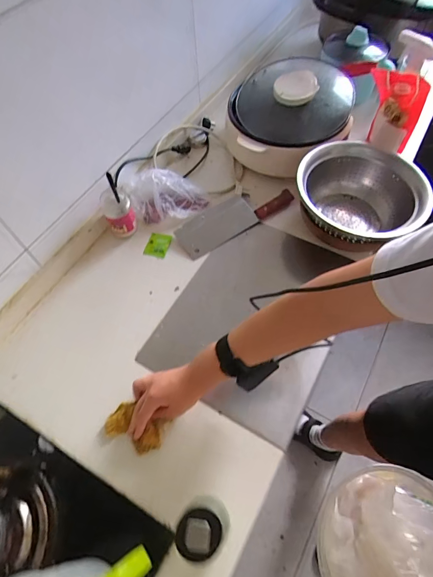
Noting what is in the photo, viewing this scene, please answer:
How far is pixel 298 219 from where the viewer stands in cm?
74.7

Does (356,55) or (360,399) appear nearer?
(356,55)

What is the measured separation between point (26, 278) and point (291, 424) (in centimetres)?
53.6

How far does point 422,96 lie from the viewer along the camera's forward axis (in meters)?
0.664

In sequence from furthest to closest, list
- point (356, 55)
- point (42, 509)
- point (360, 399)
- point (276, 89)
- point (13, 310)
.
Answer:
point (360, 399)
point (356, 55)
point (276, 89)
point (13, 310)
point (42, 509)

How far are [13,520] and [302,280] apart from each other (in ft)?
2.062

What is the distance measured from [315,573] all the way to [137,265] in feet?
3.452

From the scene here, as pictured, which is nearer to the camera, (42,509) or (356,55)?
(42,509)

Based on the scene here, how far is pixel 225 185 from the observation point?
3.023ft

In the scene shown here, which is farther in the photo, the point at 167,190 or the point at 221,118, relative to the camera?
the point at 221,118

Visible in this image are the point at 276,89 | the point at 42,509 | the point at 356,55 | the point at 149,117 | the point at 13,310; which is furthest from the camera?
the point at 149,117

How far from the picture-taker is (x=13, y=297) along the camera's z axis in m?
0.626

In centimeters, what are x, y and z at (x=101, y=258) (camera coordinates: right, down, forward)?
(-24.2, -6.3, 71.8)

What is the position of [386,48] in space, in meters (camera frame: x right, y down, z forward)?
(0.390, -0.552, 0.783)

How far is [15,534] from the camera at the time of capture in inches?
18.86

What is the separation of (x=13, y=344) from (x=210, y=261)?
41.3 centimetres

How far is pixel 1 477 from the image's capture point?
1.681 ft

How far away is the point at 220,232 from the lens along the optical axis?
733 millimetres

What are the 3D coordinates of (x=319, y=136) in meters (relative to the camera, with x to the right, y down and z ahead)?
(0.242, -0.357, 0.798)

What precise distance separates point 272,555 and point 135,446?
31.73 inches

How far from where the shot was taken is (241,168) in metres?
0.825

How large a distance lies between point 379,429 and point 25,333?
2.231ft

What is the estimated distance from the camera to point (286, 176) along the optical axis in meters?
0.765
